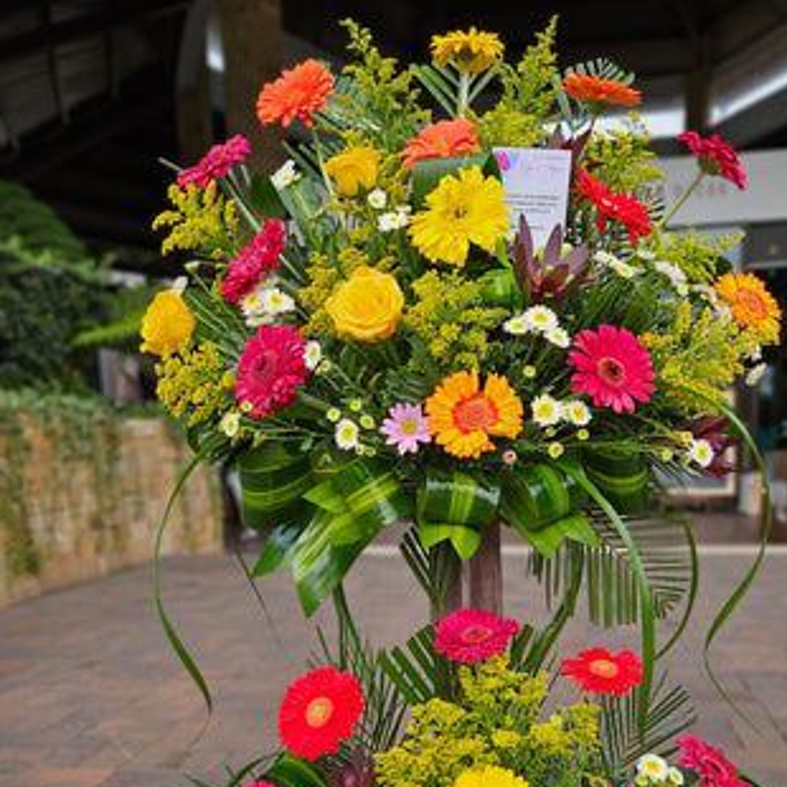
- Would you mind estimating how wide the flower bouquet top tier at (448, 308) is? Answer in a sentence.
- The flower bouquet top tier at (448, 308) measures 59cm across.
